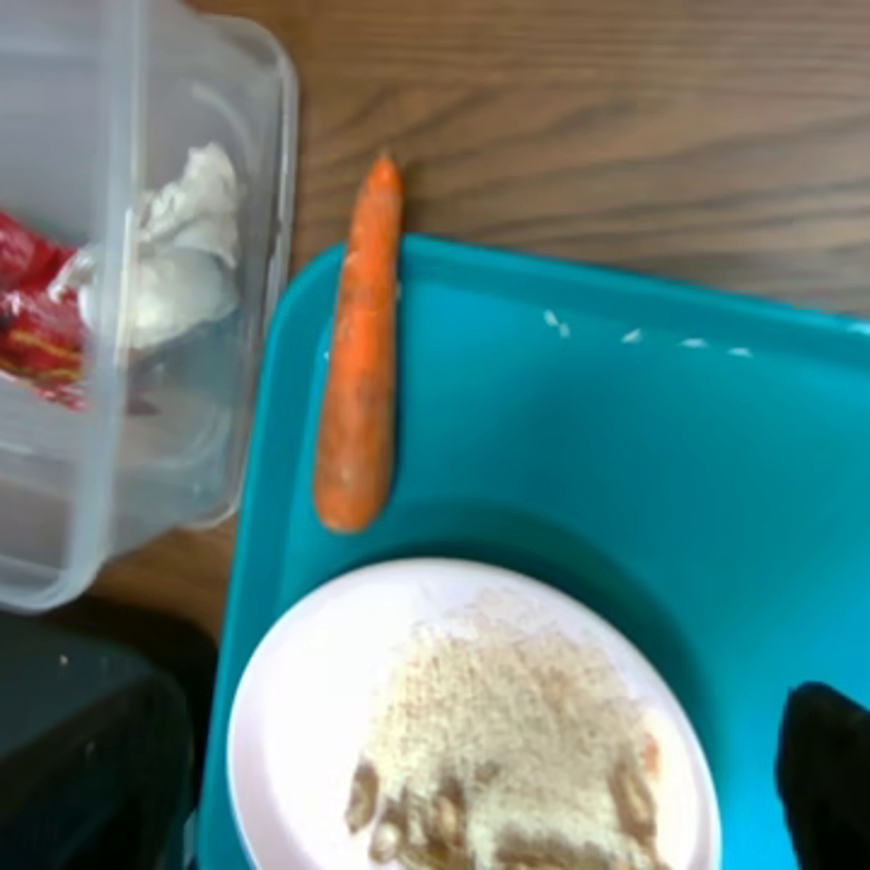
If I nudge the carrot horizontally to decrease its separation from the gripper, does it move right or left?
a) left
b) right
b
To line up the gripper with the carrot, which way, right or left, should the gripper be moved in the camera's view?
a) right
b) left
b
